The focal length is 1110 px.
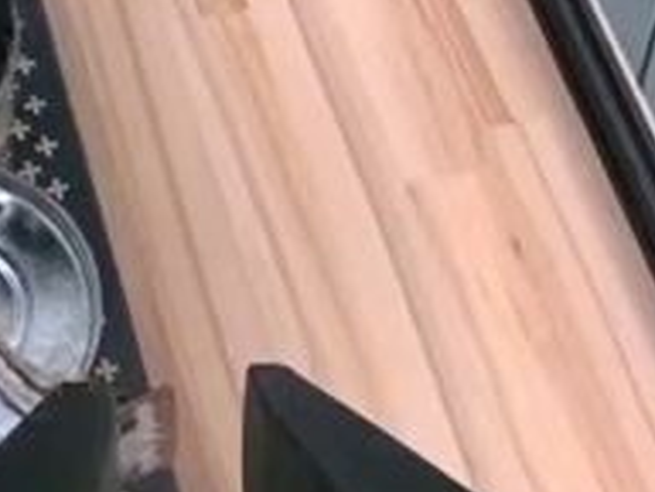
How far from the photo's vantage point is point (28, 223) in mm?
273

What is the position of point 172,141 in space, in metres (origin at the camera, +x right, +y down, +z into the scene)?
(-0.077, -0.051, 0.538)

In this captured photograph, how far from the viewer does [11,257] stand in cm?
27.0

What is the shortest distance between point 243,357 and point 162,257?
0.195ft

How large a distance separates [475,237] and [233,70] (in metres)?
0.15

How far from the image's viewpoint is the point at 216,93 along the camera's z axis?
55.5 cm

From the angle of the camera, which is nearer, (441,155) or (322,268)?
(322,268)

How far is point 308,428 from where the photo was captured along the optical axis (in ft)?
0.30

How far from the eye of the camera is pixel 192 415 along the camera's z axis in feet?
1.63

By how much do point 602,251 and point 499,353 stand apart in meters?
0.08

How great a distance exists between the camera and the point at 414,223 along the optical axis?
56.6 cm

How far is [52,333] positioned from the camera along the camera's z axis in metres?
0.27

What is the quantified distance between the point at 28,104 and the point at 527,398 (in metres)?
0.29

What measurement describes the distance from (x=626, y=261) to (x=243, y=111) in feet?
0.67

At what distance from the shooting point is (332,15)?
0.59 meters

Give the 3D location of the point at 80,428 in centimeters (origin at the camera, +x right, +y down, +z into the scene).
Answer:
(-2.0, 1.5, 8.7)

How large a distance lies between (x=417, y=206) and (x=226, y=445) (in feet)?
0.52

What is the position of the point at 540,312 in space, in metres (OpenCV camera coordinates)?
(0.099, 0.032, 0.571)

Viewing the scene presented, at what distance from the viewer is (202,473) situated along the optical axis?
1.603 ft
